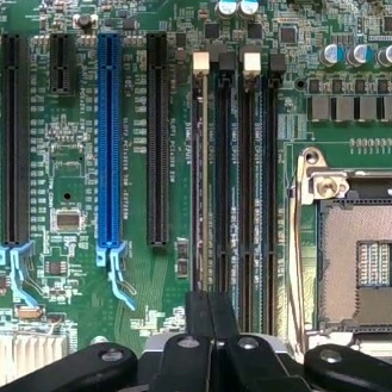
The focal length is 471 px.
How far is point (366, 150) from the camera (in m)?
0.21
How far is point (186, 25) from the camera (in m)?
0.21
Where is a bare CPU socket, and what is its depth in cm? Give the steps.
Location: (374, 250)
Edges: (374, 330), (377, 202)
Span in pixels = √((377 − 374)² + (330 − 202)²) = 128 px
Actual span ≈ 5.7 cm
Depth = focal length × actual span / span in pixels = 471 × 5.7 / 128 = 21.0 cm
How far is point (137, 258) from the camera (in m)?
0.21
